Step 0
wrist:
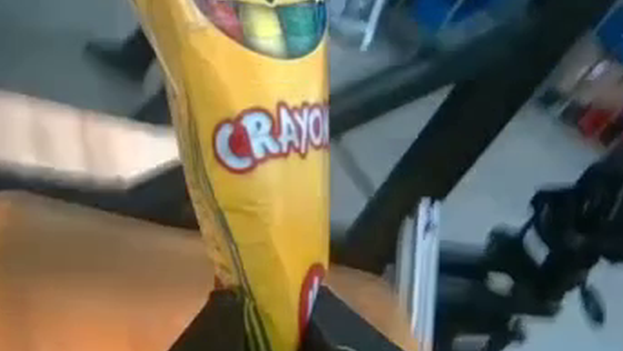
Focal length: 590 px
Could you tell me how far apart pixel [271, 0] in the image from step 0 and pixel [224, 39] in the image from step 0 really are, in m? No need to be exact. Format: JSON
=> {"value_m": 0.01}
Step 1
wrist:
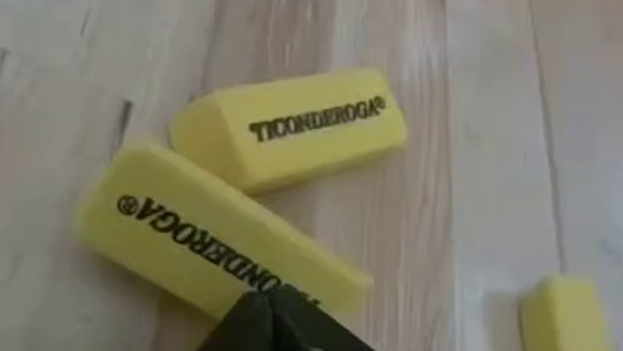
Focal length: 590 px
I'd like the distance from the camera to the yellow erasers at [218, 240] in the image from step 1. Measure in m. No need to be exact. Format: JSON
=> {"value_m": 0.11}
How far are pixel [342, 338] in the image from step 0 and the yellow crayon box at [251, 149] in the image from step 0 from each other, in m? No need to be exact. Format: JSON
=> {"value_m": 0.03}
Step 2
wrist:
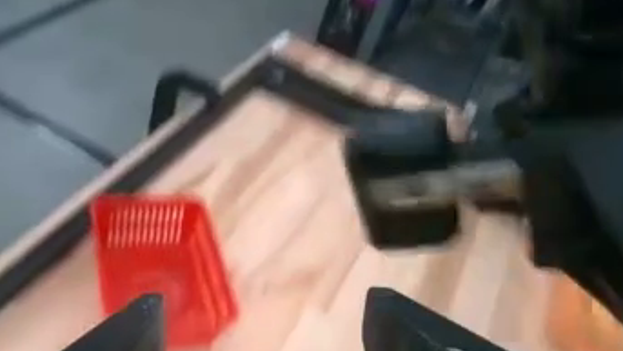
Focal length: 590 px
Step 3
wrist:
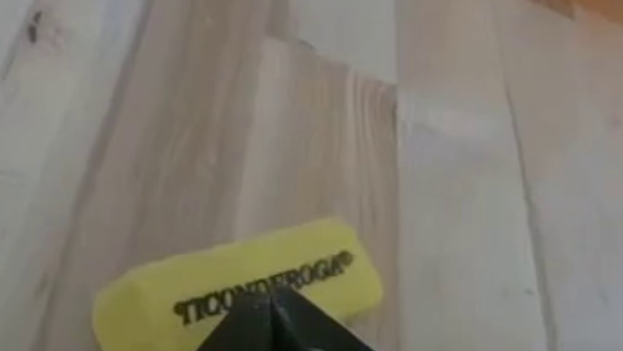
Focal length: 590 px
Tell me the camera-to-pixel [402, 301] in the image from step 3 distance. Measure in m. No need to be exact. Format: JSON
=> {"value_m": 0.15}
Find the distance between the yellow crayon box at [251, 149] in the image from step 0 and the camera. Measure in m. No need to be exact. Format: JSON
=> {"value_m": 0.09}
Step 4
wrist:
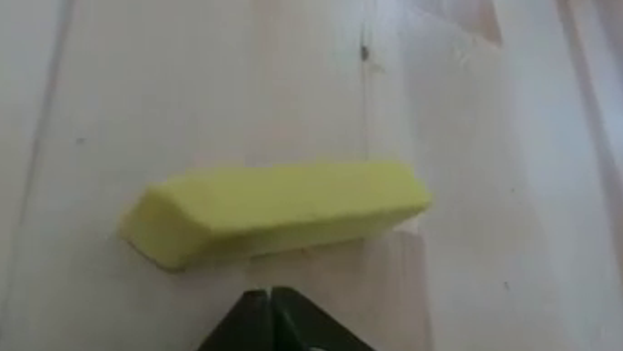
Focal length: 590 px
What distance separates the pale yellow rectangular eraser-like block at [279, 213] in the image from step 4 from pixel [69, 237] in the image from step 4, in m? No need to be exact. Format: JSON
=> {"value_m": 0.04}
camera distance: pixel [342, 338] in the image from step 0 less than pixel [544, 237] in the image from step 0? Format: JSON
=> {"value": true}
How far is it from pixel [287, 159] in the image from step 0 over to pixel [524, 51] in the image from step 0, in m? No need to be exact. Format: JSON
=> {"value_m": 0.31}
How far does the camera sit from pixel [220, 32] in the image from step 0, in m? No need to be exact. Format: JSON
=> {"value_m": 0.09}
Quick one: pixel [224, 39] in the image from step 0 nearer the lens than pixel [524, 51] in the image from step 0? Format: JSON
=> {"value": true}
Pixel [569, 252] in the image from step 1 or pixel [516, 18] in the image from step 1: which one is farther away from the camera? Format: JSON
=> {"value": "pixel [516, 18] in the image from step 1"}
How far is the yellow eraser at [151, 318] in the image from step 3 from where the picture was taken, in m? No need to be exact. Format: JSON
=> {"value_m": 0.11}
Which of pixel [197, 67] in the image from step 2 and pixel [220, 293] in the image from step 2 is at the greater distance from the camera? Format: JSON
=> {"value": "pixel [197, 67] in the image from step 2"}
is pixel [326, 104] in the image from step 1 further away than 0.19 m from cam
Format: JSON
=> {"value": false}
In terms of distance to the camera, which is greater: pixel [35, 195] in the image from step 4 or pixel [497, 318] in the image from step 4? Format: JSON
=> {"value": "pixel [497, 318] in the image from step 4"}
